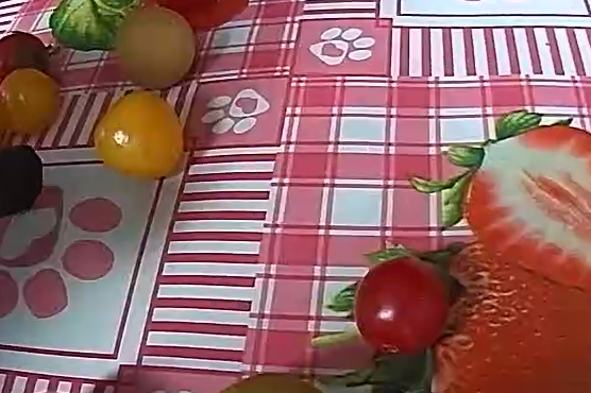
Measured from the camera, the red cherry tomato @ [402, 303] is 13 cm away.
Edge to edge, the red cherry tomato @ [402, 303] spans 2 cm.
